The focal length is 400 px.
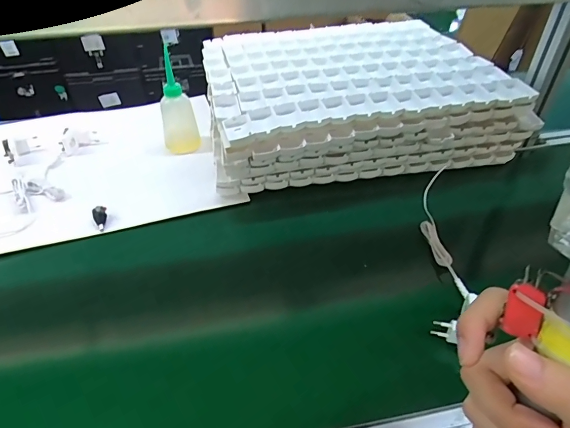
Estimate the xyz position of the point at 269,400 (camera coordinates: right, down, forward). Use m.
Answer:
(-0.034, 0.404, 0.862)

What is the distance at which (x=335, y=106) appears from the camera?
0.635 metres

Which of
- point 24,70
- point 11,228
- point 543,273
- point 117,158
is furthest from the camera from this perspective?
point 24,70

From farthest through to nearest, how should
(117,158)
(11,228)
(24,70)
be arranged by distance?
(24,70)
(117,158)
(11,228)

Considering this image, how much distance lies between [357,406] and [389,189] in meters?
0.459

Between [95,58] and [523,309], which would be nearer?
[523,309]

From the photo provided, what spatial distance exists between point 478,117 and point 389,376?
495 mm

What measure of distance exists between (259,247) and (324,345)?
252 millimetres

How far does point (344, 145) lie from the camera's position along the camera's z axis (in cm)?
61.1

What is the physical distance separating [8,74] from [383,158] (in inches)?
100.71

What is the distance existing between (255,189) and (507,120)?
43.5 centimetres

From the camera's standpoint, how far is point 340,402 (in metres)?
0.826

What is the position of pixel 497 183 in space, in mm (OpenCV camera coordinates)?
(408, -58, 763)

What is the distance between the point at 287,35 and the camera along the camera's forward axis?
3.110 ft

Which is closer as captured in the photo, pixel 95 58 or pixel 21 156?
pixel 21 156

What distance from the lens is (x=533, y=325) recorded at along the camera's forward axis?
20.1cm

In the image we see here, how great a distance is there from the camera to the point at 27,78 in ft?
7.779

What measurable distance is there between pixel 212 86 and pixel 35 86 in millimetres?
2262

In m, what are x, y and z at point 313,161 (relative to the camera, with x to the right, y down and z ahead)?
(0.045, -0.084, 0.635)

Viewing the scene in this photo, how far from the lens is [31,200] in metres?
0.633

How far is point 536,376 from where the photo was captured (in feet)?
0.601

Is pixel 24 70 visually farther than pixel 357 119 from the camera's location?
Yes

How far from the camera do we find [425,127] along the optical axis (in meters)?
0.624
